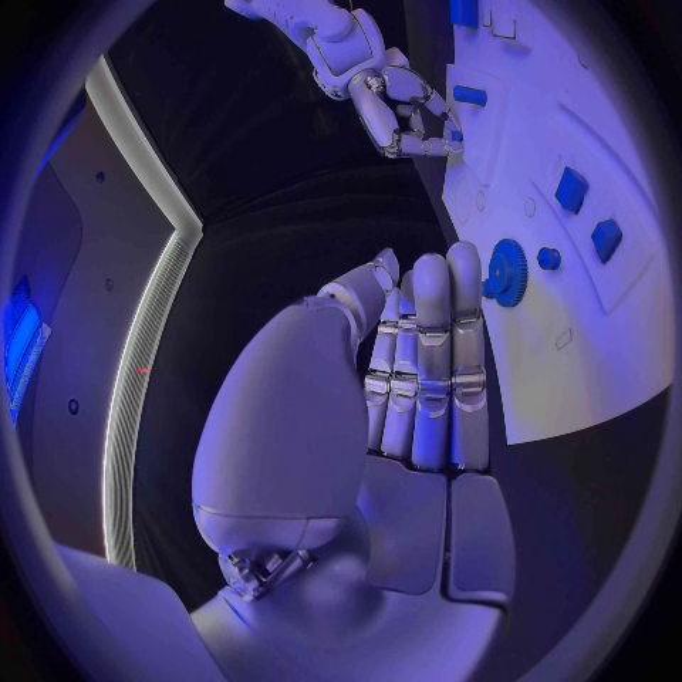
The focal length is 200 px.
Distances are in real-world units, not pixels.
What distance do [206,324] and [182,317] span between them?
0.339 m

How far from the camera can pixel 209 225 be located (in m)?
1.218

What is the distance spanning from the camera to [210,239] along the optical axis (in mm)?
1136

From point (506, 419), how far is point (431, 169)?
1.658 ft

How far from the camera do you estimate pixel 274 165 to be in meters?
0.886

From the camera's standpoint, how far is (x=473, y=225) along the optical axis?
23.7 centimetres

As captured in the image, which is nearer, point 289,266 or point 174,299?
point 289,266

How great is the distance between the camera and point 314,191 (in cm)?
88.3

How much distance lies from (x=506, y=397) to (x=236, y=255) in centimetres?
120.7

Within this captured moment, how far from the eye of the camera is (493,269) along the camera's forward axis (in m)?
0.176

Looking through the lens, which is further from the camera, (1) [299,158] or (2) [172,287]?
(2) [172,287]

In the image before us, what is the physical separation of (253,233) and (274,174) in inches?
12.34

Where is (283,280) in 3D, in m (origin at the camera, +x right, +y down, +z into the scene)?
(-0.259, -0.203, 0.786)

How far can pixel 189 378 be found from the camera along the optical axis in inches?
32.07

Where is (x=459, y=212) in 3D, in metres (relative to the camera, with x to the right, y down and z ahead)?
(0.207, -0.183, 0.282)

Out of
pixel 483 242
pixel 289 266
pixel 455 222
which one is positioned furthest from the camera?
pixel 289 266

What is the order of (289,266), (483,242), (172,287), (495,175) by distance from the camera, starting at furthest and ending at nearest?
(172,287) → (289,266) → (483,242) → (495,175)

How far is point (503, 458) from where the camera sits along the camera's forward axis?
0.600 feet

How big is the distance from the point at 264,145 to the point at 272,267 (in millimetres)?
598

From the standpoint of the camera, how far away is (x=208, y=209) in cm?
119.8

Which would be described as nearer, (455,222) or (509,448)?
(509,448)

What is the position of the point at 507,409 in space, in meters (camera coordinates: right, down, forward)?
(0.204, 0.070, 0.183)

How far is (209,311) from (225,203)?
0.725 m
